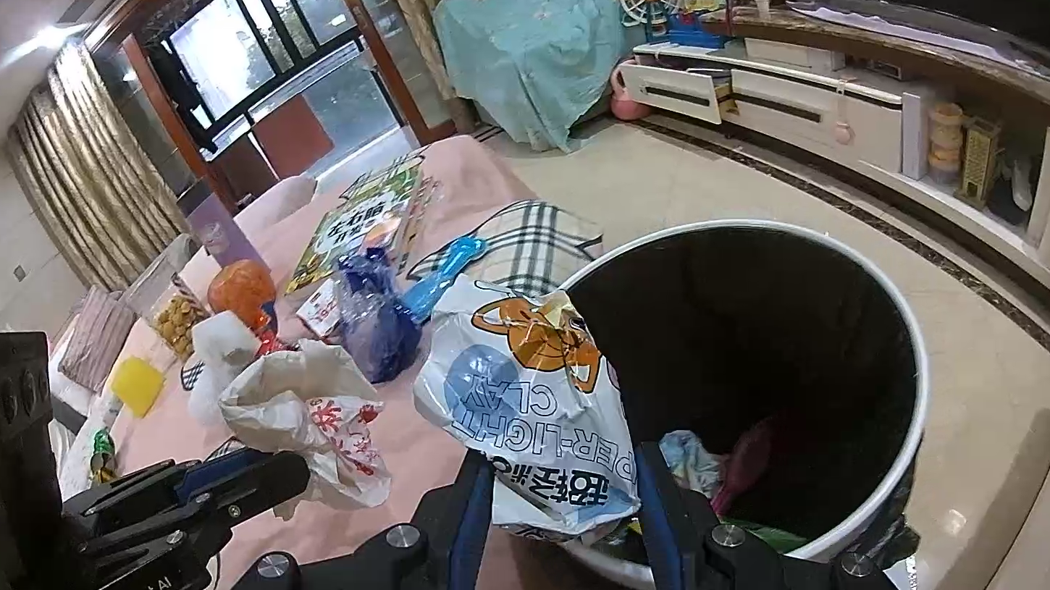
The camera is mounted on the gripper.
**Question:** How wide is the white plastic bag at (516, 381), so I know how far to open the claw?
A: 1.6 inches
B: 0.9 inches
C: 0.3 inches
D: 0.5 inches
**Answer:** A

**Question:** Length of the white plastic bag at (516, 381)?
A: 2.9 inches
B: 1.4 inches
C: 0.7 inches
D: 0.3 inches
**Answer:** A

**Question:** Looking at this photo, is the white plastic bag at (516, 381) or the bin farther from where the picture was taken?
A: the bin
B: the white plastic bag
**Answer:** A

